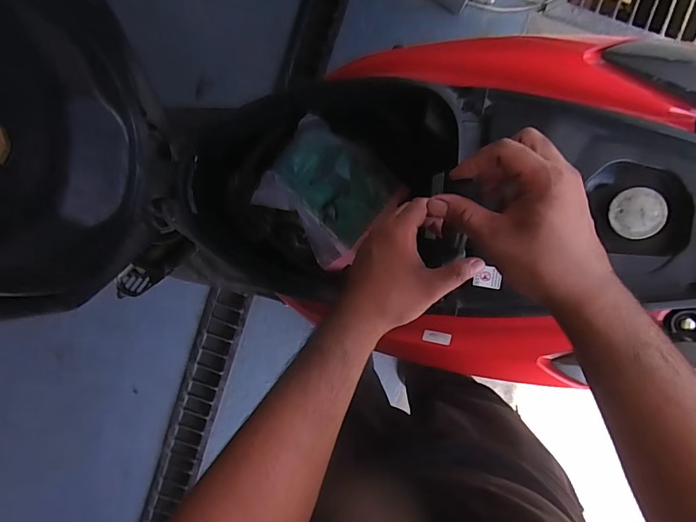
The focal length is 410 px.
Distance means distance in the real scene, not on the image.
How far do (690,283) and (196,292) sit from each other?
1.369m

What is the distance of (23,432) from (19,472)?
0.541 ft

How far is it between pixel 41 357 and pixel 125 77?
1.190m

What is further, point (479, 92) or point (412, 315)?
point (479, 92)

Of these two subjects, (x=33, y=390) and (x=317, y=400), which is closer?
(x=317, y=400)

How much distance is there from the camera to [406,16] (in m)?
1.121

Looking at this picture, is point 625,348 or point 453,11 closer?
point 625,348

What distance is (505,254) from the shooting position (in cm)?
29.1

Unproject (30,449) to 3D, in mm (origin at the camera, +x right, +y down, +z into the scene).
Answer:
(-1128, 668, 1442)

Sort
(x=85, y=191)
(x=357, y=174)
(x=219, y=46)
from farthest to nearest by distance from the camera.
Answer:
(x=219, y=46) → (x=357, y=174) → (x=85, y=191)

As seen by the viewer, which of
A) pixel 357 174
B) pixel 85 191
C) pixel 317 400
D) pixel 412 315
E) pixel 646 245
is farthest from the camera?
pixel 357 174

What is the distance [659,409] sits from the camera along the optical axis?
250 millimetres

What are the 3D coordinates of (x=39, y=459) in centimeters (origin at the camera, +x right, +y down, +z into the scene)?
(-109.2, 70.3, 144.0)

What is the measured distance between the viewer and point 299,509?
0.299m

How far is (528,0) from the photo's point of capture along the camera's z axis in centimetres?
113.5

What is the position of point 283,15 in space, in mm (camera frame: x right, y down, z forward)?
(-187, -705, 1177)

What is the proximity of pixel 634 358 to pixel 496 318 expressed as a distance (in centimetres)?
22.3

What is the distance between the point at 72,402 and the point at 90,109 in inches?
49.27

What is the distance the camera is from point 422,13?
1126 millimetres

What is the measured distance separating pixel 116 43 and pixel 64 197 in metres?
0.197

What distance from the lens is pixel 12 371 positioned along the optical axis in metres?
1.292

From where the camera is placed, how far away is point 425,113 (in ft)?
1.707

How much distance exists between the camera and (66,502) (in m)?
1.457
